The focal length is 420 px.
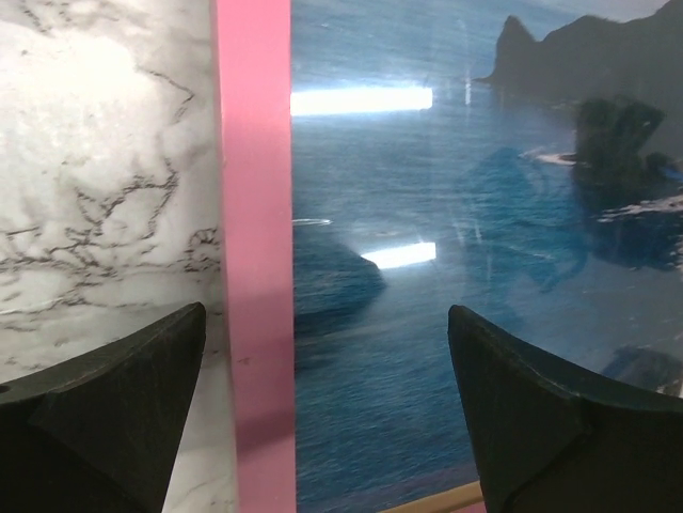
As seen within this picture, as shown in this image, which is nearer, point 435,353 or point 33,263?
point 33,263

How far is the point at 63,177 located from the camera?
0.420 feet

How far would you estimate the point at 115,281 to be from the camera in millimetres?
140

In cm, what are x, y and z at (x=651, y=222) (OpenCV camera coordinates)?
(16.7, -2.1, 22.6)

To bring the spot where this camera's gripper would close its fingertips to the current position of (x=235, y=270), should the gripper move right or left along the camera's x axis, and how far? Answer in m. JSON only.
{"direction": "left", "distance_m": 0.030}

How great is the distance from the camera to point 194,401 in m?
0.159

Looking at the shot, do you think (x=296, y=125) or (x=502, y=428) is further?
(x=296, y=125)

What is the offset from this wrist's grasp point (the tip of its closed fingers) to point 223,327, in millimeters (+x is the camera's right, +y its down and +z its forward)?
(-39, 6, 7)

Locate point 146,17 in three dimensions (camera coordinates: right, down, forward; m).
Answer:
(-0.061, -0.075, 0.127)

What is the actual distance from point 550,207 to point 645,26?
9.5 centimetres

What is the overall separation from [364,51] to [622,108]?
5.39 inches

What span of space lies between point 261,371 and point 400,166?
95 mm

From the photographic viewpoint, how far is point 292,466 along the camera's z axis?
0.546 feet

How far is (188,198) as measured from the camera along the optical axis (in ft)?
0.466

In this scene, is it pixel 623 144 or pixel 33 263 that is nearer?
pixel 33 263

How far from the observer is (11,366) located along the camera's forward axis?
13.4 centimetres

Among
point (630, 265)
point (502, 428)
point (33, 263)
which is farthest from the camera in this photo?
point (630, 265)

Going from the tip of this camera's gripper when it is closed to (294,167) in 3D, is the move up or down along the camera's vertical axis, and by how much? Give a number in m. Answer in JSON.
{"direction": "up", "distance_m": 0.053}

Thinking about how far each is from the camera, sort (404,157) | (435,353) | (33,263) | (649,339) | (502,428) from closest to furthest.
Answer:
(502,428)
(33,263)
(404,157)
(435,353)
(649,339)

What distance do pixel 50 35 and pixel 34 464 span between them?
0.382 feet

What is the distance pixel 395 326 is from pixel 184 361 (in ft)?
0.292

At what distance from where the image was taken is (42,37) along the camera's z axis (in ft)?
0.391

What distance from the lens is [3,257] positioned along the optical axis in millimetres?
127

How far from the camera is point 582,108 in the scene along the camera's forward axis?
191 millimetres

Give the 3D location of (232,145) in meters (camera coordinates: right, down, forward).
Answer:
(-0.036, -0.036, 0.131)

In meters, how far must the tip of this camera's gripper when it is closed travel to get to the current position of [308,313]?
0.018

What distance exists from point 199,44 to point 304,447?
6.18 inches
